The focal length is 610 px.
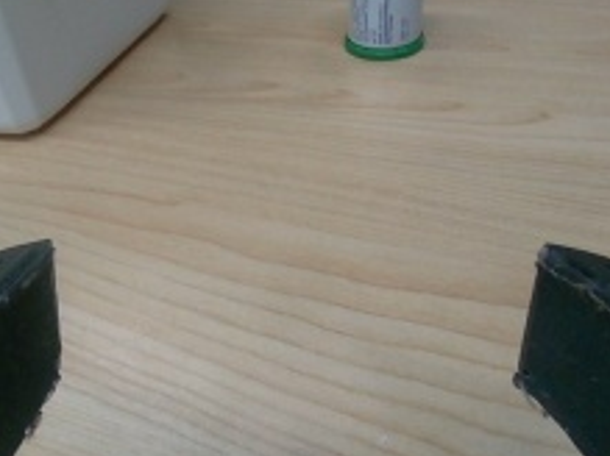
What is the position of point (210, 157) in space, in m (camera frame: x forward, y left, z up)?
(0.247, 0.039, 0.029)

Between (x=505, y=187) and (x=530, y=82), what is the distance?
0.263 feet

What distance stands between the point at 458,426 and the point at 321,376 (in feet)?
0.117

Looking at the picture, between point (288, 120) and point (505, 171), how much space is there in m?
0.090

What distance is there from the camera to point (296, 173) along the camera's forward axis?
0.770 feet

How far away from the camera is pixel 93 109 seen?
284 mm

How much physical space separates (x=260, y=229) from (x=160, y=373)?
0.066 meters

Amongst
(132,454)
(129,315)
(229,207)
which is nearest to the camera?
(132,454)

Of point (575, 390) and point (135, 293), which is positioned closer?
point (575, 390)

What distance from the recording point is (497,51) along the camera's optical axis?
0.305 m

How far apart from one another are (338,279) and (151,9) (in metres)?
0.226

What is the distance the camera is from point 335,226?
0.689ft

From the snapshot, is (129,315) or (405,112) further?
(405,112)

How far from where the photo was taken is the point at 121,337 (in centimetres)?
17.5

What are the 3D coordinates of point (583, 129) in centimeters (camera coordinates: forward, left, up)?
(25.0, -10.6, 3.8)

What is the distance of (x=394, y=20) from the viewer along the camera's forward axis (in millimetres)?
292

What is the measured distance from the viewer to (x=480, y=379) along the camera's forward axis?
0.162 meters

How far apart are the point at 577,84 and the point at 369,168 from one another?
0.107 m

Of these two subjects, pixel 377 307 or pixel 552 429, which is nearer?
pixel 552 429

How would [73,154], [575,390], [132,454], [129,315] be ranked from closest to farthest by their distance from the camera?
[575,390]
[132,454]
[129,315]
[73,154]

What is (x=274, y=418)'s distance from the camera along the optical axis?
0.154m

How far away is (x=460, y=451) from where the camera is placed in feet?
0.479

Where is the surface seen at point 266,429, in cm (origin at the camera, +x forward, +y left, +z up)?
(15.1, 1.0, -5.1)
